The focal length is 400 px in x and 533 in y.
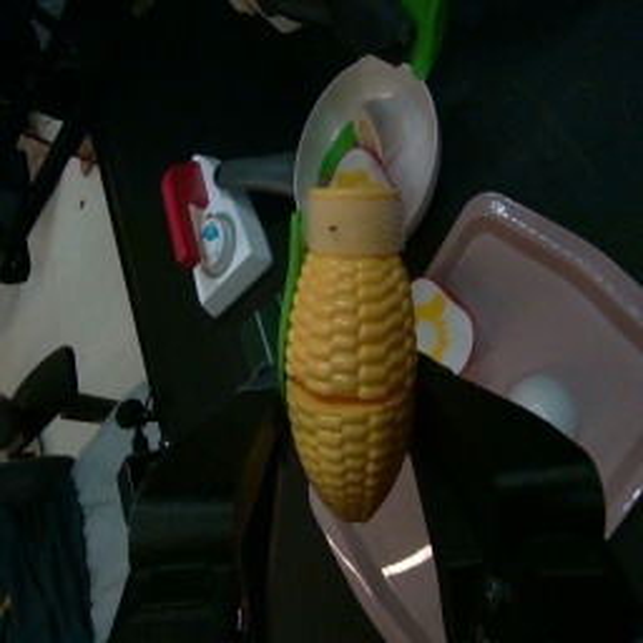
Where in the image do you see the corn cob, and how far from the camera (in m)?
(347, 352), 0.079 m

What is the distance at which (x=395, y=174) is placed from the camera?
322 mm

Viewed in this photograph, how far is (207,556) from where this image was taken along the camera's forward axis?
0.057 m

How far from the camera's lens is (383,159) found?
0.325 metres

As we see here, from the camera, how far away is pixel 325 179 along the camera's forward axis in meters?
0.341
